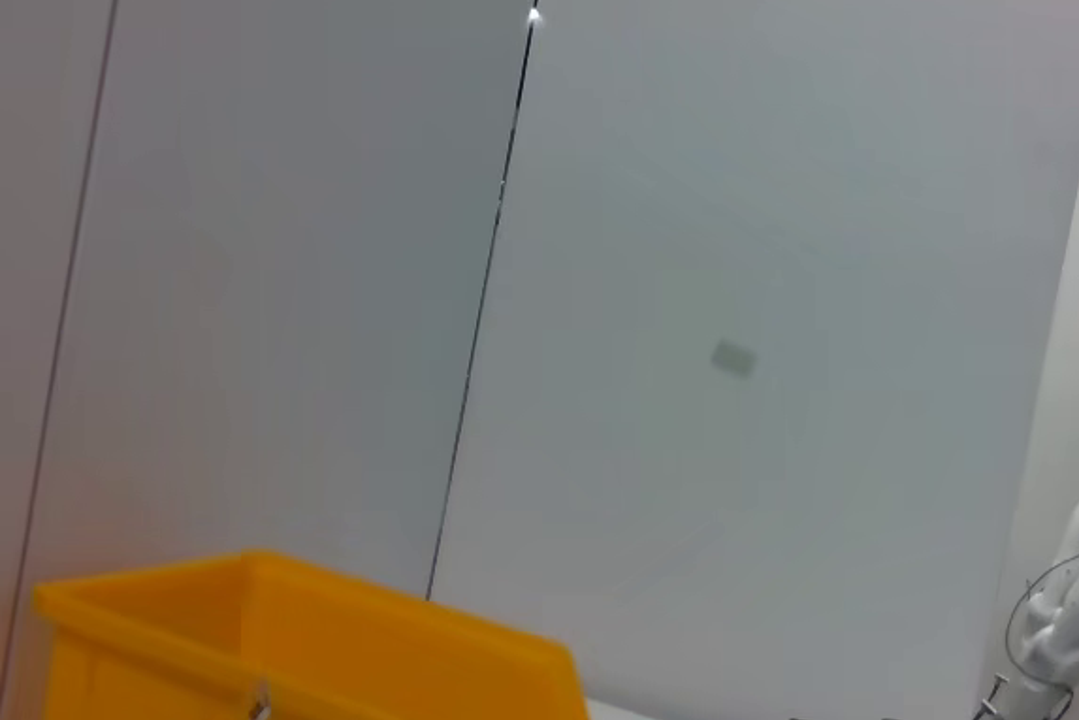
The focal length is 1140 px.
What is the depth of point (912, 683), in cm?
78.9
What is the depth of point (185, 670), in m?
0.44
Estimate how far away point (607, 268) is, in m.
0.85
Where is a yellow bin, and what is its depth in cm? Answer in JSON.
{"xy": [322, 664], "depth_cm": 57.0}
